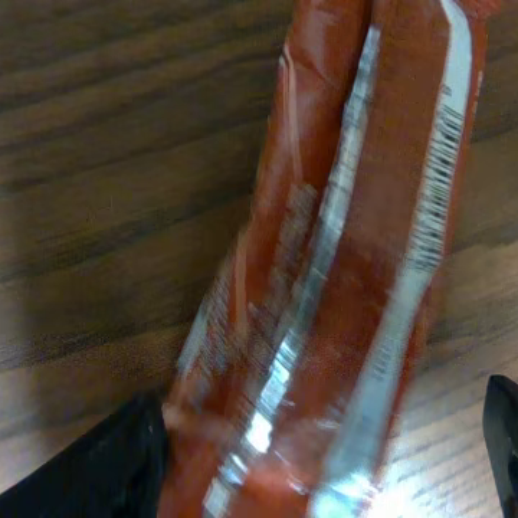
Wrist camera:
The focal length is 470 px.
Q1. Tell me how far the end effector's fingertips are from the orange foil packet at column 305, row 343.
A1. 1.9 cm

